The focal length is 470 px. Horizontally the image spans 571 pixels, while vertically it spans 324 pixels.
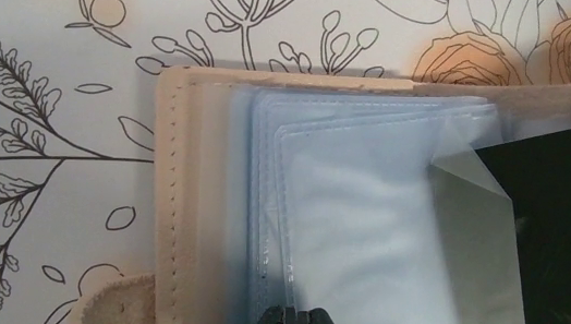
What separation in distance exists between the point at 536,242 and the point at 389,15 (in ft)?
0.202

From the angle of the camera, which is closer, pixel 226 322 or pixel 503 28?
pixel 226 322

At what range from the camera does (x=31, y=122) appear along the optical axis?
9.0 centimetres

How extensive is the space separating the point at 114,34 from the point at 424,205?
2.98 inches

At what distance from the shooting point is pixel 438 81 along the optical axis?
0.385ft

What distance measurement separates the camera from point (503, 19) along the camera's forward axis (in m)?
0.123

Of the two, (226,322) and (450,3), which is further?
(450,3)

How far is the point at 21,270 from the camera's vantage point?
0.295 ft

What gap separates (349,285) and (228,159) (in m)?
0.038

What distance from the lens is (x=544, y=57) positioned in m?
0.128

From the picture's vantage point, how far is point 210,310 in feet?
0.320

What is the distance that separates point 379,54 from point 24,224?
0.278ft

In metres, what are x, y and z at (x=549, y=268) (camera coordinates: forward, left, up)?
(0.101, -0.058, -0.023)

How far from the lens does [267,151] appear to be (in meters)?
0.099

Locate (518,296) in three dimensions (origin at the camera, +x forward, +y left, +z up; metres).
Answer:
(0.104, -0.052, -0.030)

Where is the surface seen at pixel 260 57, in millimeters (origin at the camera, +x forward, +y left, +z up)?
(104, 5, 23)

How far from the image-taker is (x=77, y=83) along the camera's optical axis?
3.66 inches

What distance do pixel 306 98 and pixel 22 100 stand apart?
56 mm

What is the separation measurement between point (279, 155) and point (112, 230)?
0.037 m

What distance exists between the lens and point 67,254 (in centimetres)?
9.2
